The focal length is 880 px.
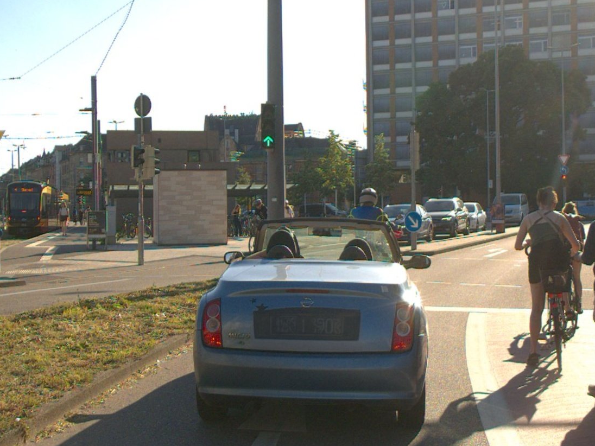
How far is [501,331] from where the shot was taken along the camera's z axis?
35.7ft

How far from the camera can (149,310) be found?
37.2 feet

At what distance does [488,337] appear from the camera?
33.9ft

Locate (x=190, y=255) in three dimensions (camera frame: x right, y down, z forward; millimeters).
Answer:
(-3364, 984, 27476)

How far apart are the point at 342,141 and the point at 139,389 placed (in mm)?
47369

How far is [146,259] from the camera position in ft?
87.0

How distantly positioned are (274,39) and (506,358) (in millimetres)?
9163

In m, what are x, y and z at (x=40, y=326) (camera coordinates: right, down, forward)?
(-2.86, 1.10, 9.81)

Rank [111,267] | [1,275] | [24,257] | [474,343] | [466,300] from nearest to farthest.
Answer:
[474,343] → [466,300] → [1,275] → [111,267] → [24,257]

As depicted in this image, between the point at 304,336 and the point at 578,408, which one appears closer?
the point at 304,336

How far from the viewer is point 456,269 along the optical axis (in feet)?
67.3

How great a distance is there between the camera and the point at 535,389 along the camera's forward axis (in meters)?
7.90

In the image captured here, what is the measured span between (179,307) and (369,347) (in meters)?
6.42

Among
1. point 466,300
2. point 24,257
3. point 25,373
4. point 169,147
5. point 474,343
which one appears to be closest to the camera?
point 25,373

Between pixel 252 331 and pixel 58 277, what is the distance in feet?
51.6

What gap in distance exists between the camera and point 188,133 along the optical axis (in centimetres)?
7217

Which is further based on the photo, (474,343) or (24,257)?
(24,257)

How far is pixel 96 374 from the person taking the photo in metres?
7.25

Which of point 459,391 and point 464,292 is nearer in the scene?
point 459,391

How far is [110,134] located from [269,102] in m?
56.8

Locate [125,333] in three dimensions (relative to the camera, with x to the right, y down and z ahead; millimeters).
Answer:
(-1851, 1138, 9472)

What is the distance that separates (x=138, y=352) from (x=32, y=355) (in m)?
0.98

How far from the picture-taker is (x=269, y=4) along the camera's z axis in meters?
16.4
